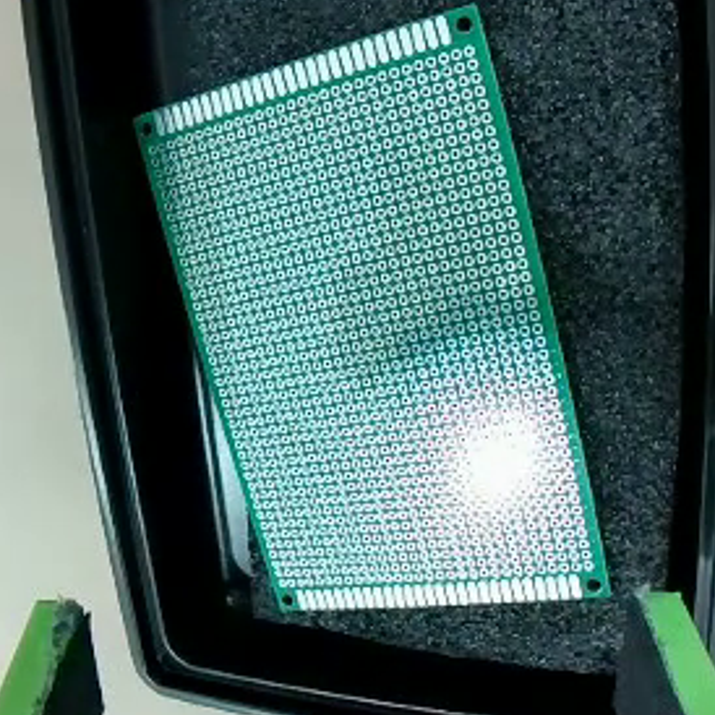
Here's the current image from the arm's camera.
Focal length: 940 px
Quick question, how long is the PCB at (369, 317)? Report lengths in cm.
I'd put the PCB at (369, 317) at 12.2cm.
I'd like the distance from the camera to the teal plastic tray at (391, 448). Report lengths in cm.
I can't find the teal plastic tray in this picture.
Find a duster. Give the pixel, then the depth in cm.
I don't see a duster.
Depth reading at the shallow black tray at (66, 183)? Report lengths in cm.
Maybe 18.8cm.
